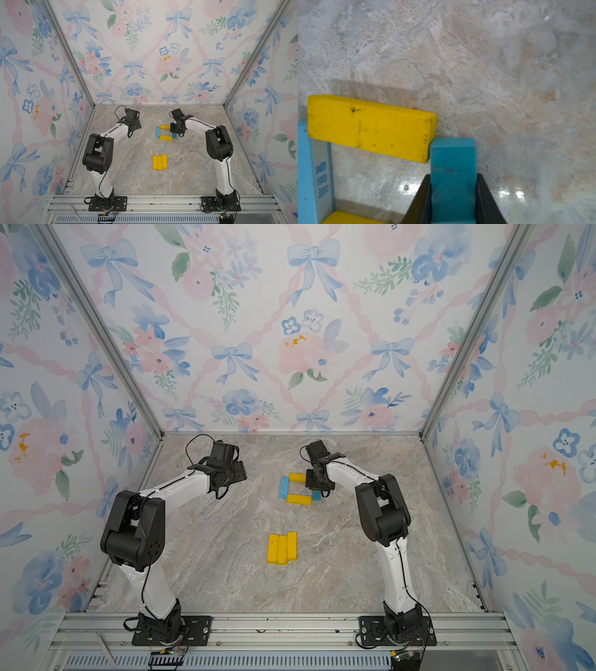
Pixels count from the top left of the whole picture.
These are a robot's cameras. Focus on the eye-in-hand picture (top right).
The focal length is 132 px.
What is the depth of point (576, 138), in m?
0.086
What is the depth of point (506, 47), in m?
0.086
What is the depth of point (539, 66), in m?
0.085
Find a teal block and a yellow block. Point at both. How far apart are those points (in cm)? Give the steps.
Teal block: pixel (452, 155), depth ≈ 7.9 cm
Yellow block: pixel (370, 127), depth ≈ 8.8 cm
Difference across the image ≈ 5.7 cm
Depth difference = 8.8 − 7.9 = 0.9 cm
Straight-line distance = √(difference across the image² + depth difference²) = √(5.7² + 0.9²) = 5.8 cm
